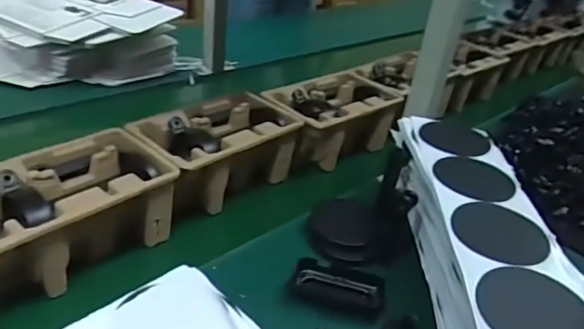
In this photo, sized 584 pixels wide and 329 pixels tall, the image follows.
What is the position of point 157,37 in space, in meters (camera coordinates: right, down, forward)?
(-0.293, -0.277, 1.052)

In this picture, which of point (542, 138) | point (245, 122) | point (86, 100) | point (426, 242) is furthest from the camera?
point (86, 100)

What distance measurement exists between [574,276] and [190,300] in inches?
14.58

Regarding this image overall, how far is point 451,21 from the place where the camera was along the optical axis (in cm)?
69.4

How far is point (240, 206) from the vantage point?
0.730 metres

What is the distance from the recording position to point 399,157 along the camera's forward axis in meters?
0.668

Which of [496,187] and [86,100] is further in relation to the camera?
[86,100]

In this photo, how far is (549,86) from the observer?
1.422 metres

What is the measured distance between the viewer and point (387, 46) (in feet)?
5.034

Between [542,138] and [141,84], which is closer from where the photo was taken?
[542,138]

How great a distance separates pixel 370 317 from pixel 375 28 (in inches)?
51.55

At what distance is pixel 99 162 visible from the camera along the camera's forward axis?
60.7 cm

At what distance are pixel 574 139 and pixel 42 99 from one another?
104.4cm

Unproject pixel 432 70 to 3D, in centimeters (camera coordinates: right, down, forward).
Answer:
(21.1, -14.1, 71.9)

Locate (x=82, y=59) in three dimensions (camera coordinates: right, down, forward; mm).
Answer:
(-430, -215, 989)

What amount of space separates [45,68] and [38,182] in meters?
0.532

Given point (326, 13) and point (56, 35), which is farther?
point (326, 13)

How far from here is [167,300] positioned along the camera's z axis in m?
0.404

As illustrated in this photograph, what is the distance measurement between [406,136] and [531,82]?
3.305 feet

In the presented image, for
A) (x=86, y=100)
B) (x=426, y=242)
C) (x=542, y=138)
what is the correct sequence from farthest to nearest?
(x=86, y=100)
(x=542, y=138)
(x=426, y=242)

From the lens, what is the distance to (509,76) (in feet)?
4.593

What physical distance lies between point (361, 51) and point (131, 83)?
76.8 centimetres

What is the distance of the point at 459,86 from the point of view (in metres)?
1.065
